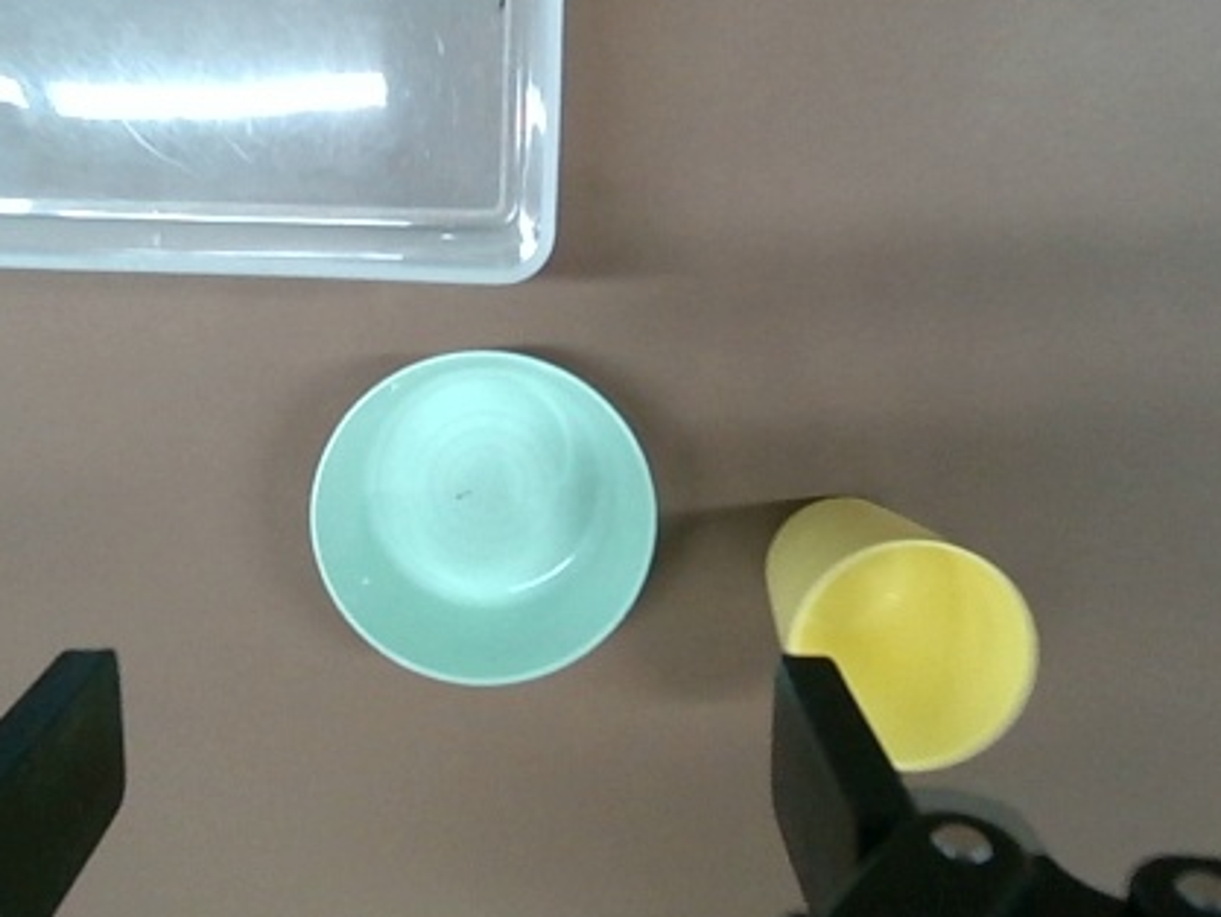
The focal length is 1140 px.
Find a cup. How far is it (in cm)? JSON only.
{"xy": [927, 632], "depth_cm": 40.1}
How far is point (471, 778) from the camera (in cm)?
44.6
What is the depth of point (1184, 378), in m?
0.428
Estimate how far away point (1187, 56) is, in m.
0.415
